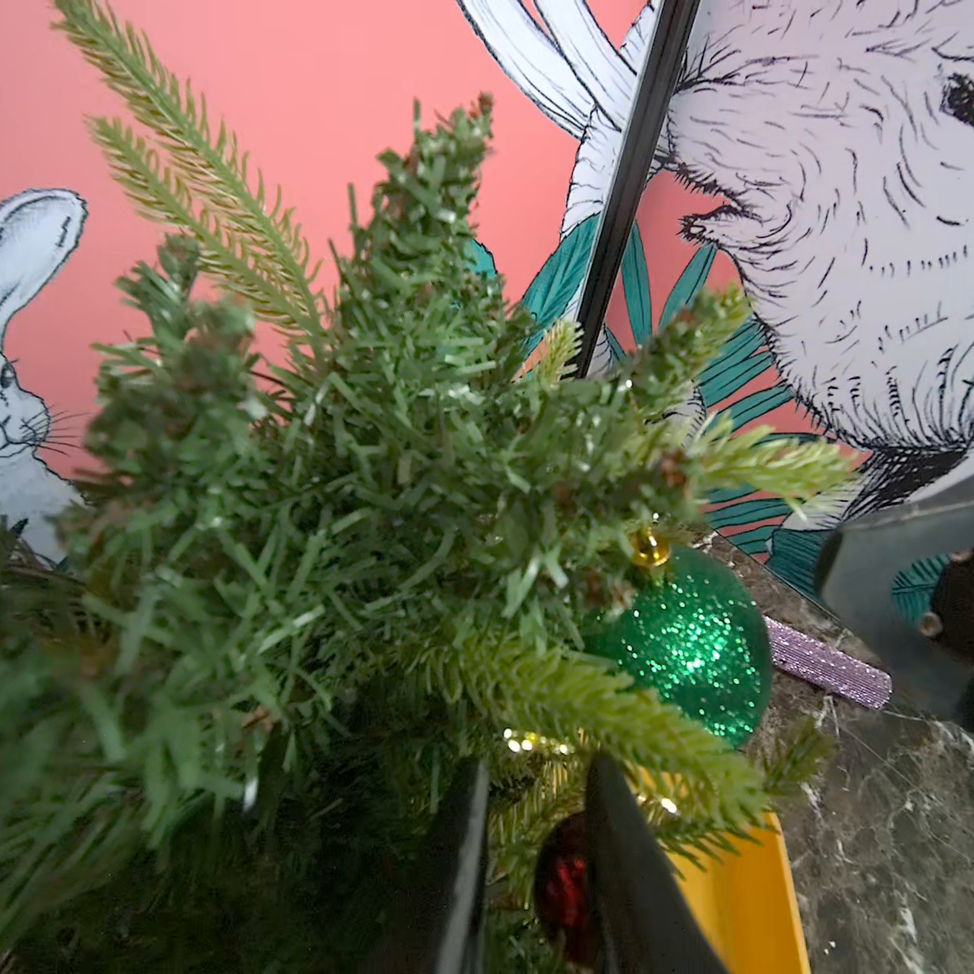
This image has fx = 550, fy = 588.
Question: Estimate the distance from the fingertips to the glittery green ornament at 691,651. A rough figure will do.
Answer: 0.06 meters

